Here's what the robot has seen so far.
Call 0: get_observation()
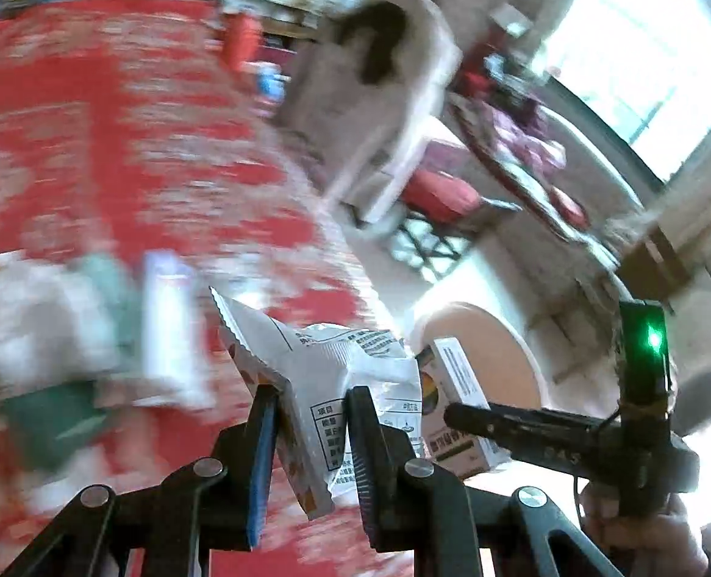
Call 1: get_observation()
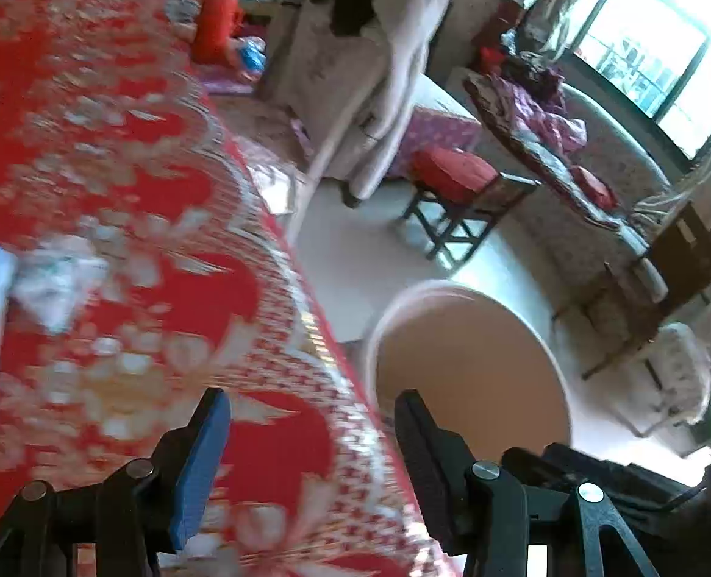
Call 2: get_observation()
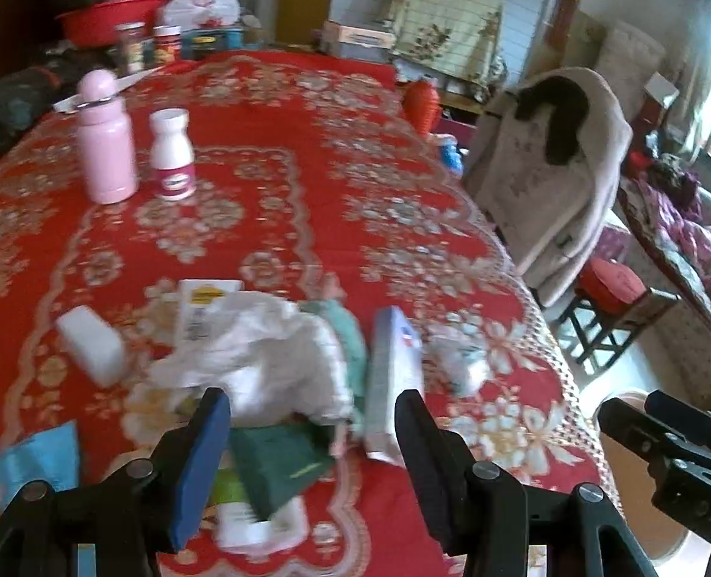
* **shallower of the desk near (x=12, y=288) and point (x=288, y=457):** point (x=288, y=457)
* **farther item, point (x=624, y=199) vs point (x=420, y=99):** point (x=624, y=199)
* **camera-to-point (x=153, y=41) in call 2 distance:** 27.4in
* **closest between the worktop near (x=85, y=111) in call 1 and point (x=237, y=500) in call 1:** point (x=237, y=500) in call 1
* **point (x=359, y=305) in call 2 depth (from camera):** 13.7in
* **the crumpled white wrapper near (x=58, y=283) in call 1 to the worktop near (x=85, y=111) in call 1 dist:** 10.0in
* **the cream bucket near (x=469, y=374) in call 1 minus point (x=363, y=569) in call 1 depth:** 12.5in
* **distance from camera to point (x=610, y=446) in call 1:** 53.5in
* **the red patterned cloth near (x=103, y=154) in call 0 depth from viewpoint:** 13.8in
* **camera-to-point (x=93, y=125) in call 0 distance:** 14.6in
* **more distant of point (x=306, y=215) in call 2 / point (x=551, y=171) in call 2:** point (x=551, y=171) in call 2
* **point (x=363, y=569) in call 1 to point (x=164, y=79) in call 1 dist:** 20.0in
